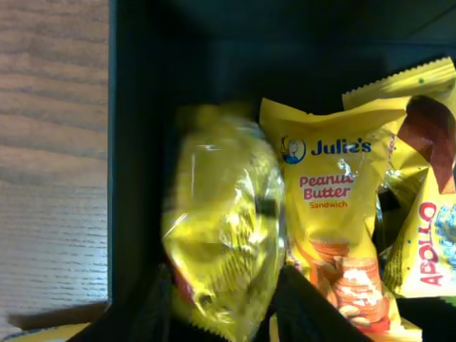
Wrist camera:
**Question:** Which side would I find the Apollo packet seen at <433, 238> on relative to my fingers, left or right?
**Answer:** Right.

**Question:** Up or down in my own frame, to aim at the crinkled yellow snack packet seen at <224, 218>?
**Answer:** Up.

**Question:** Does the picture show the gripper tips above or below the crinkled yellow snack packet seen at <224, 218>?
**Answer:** Below.

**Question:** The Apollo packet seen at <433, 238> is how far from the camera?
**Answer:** 5.0 inches.

